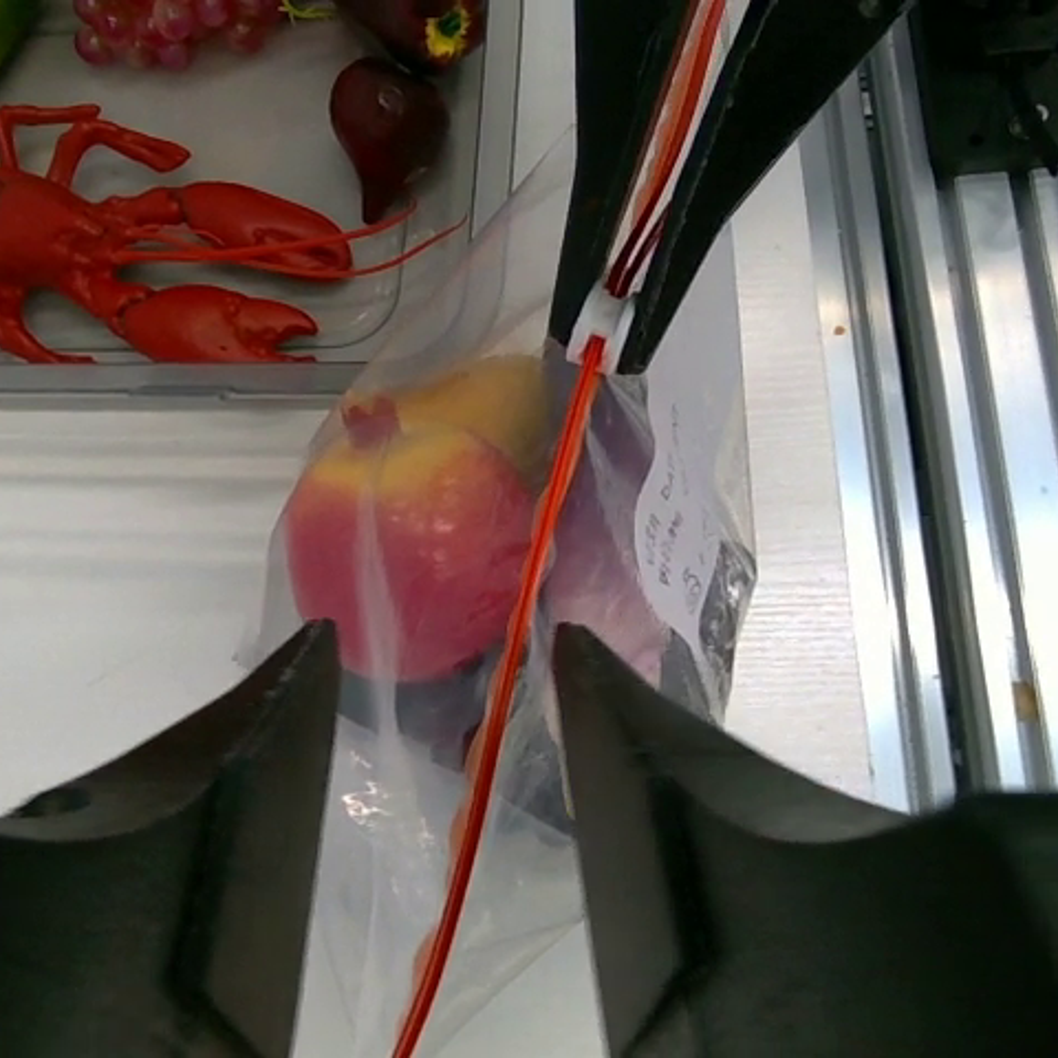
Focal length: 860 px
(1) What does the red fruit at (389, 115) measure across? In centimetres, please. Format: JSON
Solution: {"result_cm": 4.7}
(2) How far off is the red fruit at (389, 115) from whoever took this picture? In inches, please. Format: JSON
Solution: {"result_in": 14.2}
